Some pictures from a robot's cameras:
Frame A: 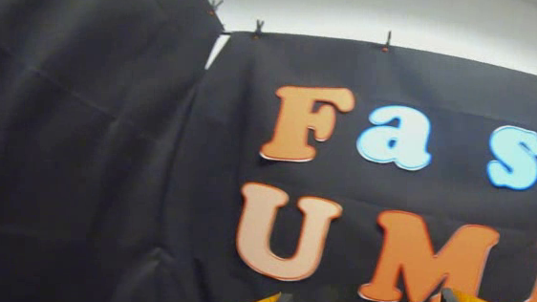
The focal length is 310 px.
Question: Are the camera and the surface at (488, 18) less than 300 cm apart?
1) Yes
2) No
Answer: 1

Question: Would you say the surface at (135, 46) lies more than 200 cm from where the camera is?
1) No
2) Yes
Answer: 1

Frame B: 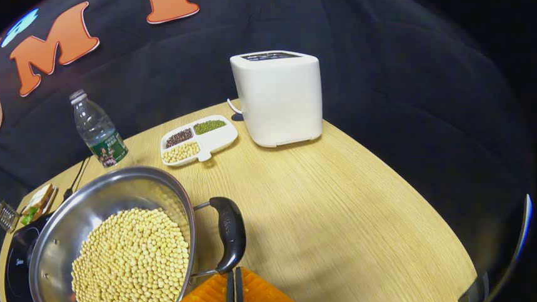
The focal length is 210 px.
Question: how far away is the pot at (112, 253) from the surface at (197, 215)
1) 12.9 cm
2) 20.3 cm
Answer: 1

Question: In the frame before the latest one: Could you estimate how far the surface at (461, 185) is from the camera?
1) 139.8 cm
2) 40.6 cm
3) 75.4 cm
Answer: 3

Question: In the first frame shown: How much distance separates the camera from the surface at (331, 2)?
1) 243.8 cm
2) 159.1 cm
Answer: 2

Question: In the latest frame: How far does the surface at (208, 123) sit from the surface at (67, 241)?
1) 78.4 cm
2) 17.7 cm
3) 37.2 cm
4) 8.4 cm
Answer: 3

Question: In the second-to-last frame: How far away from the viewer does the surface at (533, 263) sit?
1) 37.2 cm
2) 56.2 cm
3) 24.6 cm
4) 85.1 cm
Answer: 2

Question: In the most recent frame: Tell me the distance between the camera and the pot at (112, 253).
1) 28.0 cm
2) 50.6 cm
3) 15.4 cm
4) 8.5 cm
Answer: 3

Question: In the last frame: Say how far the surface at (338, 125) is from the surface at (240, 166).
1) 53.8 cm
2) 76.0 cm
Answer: 1

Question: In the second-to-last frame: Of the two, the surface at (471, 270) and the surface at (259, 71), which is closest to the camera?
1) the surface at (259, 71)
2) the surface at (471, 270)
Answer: 2

